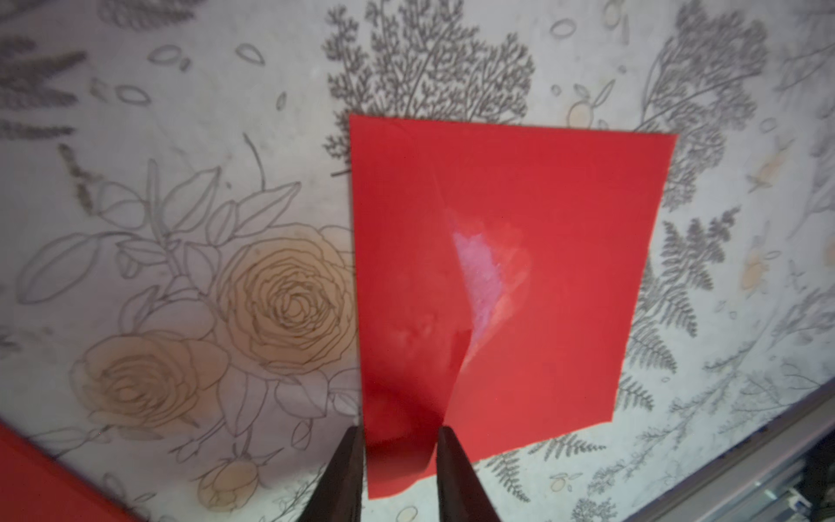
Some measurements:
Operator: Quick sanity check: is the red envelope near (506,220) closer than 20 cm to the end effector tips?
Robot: yes
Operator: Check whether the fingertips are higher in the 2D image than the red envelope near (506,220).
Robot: no
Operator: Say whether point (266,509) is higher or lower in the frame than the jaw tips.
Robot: lower
